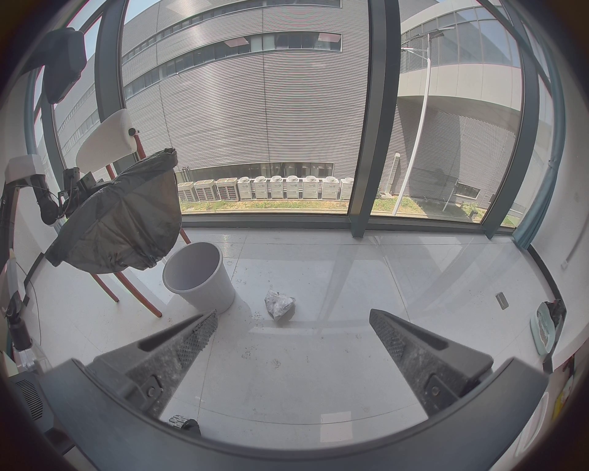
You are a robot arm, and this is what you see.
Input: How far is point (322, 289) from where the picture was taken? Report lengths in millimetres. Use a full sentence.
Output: From the viewpoint of this photo, point (322, 289) is 678 millimetres away.
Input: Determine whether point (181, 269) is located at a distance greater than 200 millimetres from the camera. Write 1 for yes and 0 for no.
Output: 1
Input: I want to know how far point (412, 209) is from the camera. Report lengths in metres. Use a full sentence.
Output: Point (412, 209) lies at roughly 0.948 metres from the camera.
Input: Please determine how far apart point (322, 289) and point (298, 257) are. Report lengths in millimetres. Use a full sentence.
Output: Between point (322, 289) and point (298, 257), the distance is 217 millimetres.
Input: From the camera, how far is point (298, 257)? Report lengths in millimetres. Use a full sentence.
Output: The estimated depth of point (298, 257) from the camera is 819 millimetres.
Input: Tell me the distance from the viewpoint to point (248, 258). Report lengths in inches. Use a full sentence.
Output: From the lens, point (248, 258) is about 32.0 inches away.
